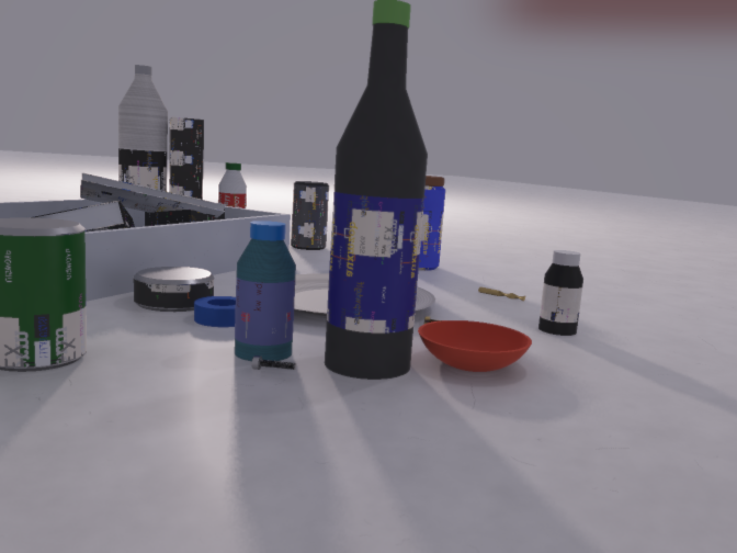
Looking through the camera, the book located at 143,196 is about 94.9 cm away.
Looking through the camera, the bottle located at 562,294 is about 70.2 cm away.
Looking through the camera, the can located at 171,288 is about 69.7 cm away.
